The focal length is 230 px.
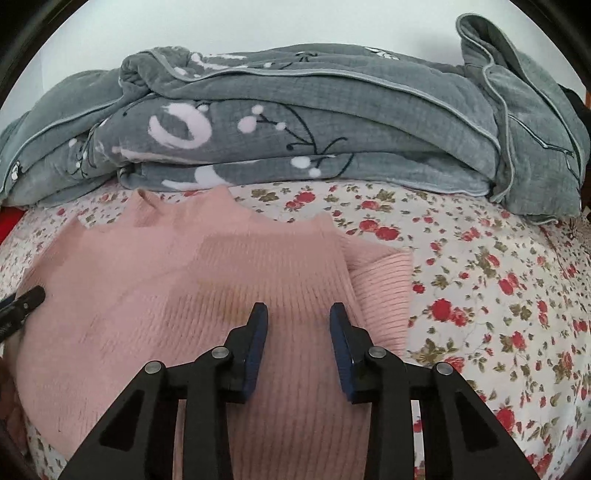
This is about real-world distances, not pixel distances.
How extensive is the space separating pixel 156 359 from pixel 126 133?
0.983 feet

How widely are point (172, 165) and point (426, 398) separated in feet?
1.143

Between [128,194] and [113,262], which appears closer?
[113,262]

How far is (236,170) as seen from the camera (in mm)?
261

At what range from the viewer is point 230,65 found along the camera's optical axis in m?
0.277

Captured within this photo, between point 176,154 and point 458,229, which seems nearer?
point 458,229

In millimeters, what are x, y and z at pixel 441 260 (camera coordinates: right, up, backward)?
(126, -8, -176)

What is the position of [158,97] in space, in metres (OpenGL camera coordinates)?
(-0.208, 0.227, -0.228)

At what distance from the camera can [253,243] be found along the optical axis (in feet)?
0.573

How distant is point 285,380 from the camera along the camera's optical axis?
0.093 metres

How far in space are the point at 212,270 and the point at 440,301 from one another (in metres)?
0.167

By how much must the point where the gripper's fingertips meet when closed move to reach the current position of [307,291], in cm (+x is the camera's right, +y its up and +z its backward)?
(0.3, 1.3, -0.4)

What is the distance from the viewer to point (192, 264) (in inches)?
6.07

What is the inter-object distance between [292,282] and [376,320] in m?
0.056

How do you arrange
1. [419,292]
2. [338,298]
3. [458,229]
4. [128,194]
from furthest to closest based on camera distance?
[128,194] > [458,229] > [419,292] > [338,298]

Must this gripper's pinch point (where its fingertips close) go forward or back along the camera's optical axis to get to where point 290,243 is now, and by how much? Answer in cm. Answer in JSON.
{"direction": "forward", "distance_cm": 4.5}

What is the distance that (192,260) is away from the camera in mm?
158

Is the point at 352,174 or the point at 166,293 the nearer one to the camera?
the point at 166,293

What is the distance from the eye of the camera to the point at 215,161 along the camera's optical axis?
10.20 inches

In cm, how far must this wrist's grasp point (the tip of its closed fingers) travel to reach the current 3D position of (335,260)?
4.5

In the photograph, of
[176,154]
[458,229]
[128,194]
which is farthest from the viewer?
[128,194]

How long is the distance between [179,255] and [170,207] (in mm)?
102

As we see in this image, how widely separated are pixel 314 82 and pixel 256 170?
5.03 inches

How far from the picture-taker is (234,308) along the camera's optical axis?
0.125 m

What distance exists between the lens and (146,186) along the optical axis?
0.270 meters

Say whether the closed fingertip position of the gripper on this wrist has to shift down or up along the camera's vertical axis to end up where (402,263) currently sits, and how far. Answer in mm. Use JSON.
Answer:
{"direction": "up", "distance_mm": 28}

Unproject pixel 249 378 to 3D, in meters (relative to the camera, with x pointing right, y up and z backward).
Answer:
(-0.018, -0.045, -0.071)
